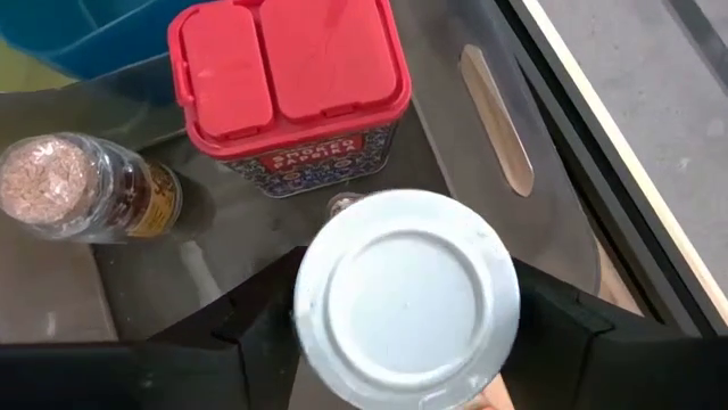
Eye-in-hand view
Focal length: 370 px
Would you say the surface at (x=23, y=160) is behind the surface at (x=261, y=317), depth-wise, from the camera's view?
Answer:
Yep
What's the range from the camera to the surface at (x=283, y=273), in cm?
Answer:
Estimated at 8.4 centimetres.
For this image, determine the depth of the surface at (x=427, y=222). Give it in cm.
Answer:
About 7.4 centimetres.
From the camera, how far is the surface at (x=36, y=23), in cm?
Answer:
It's about 14.5 centimetres away.
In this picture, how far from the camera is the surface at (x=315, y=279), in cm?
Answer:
7.3 centimetres, roughly.
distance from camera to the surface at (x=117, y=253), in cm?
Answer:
The camera is 18.5 centimetres from the surface at (x=117, y=253).
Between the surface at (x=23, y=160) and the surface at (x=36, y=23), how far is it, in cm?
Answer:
6.0 centimetres or so.
